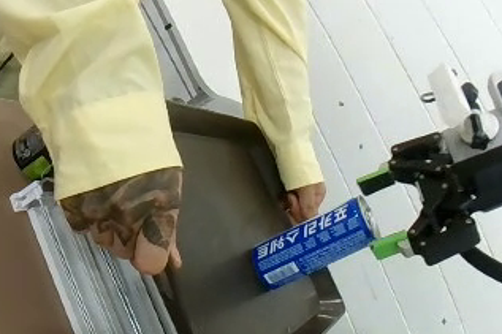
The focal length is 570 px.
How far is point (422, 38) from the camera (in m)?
1.872
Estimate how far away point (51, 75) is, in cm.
35.9
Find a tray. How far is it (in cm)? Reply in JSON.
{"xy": [211, 287], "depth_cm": 52.9}
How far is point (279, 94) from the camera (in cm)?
70.8
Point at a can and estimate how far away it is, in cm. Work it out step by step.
Location: (309, 242)
Edges: (255, 273), (371, 218)
Apparent span = √((371 − 255)² + (273 − 218)²) = 128 px
True span ≈ 13.6 cm
Distance = focal length × true span / apparent span = 570 × 13.6 / 128 = 60.6 cm
